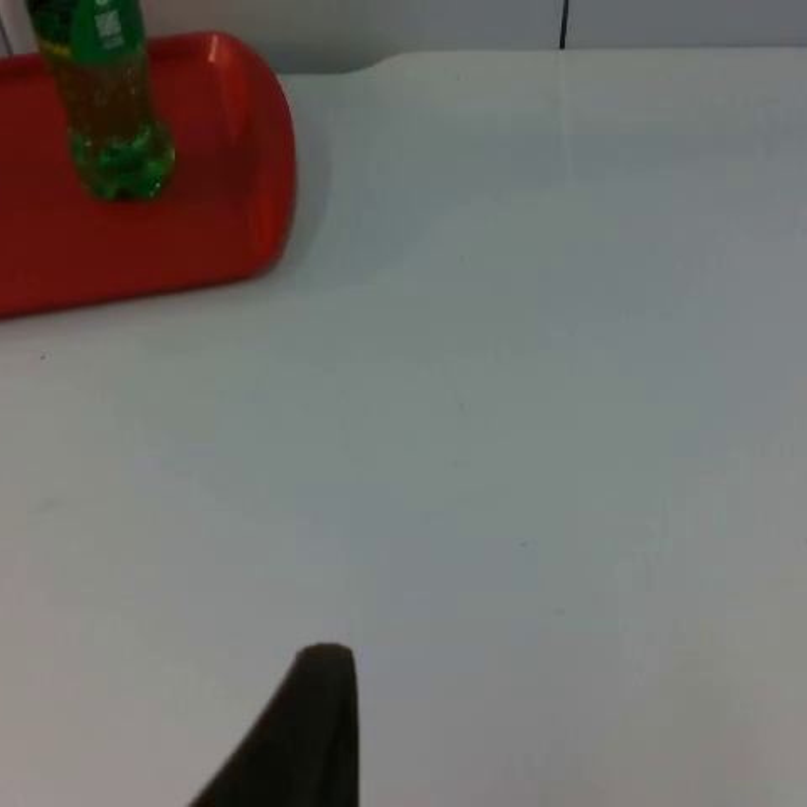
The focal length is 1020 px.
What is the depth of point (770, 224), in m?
0.598
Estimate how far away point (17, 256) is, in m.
0.594
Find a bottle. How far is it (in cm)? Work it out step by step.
Position in the image: (91, 41)
Edge pixels: (64, 105), (149, 84)
Size in pixels = sqrt((149 - 64)^2 + (105 - 84)^2) = 88 px
True size ≈ 4.9 cm
Depth = focal length * true size / size in pixels = 1020 * 4.9 / 88 = 56.8 cm
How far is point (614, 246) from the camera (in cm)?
59.1
